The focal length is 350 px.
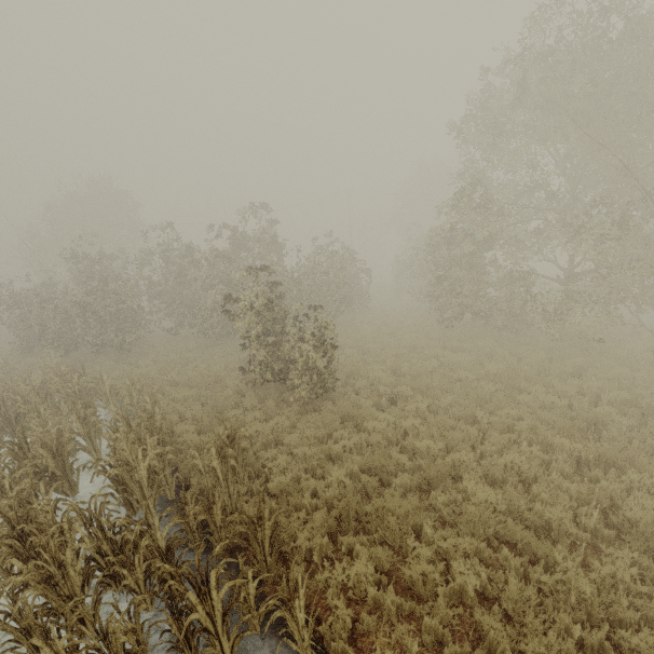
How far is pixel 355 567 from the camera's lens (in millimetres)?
4980

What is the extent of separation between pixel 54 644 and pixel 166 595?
1600 mm

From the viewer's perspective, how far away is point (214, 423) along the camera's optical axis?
9.89 m

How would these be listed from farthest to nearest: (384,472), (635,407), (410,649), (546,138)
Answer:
(546,138) > (635,407) > (384,472) > (410,649)

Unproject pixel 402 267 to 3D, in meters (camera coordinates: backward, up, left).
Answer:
(-30.98, 5.32, -6.68)

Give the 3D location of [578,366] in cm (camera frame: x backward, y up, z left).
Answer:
(-1178, -134, -853)

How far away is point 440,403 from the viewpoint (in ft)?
33.5

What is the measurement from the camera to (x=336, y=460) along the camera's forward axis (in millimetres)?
8233

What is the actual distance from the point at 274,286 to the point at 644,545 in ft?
33.7

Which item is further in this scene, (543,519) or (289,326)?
(289,326)

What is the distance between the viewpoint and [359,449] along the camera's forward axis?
28.2ft

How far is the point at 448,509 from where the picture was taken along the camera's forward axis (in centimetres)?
573

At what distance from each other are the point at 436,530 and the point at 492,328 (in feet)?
44.3

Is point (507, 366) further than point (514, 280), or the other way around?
point (514, 280)

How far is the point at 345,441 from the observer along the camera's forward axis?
8.18 meters

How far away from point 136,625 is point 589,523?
22.8 feet

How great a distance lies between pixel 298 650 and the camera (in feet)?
13.9

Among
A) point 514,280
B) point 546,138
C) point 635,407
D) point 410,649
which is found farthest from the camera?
point 514,280

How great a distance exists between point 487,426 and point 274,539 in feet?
18.9

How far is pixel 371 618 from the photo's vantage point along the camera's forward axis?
463cm

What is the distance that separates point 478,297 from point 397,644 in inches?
574

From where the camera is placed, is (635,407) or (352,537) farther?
(635,407)

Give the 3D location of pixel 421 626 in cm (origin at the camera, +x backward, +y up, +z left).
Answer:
(-461, -404, -127)
